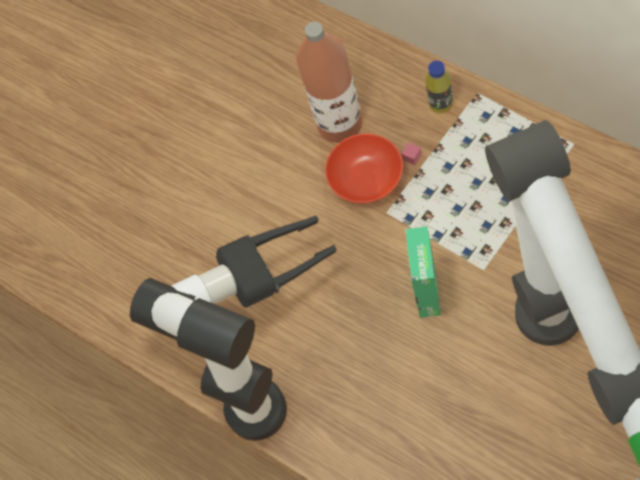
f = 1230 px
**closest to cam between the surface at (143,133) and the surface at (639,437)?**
The surface at (639,437) is nearer.

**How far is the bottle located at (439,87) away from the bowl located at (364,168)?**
My estimate is 0.20 m.

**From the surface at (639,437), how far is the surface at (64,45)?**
Best guess: 1.41 m.

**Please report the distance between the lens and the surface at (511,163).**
It's 1.73 m away.

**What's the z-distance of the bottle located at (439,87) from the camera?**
2.24 m.

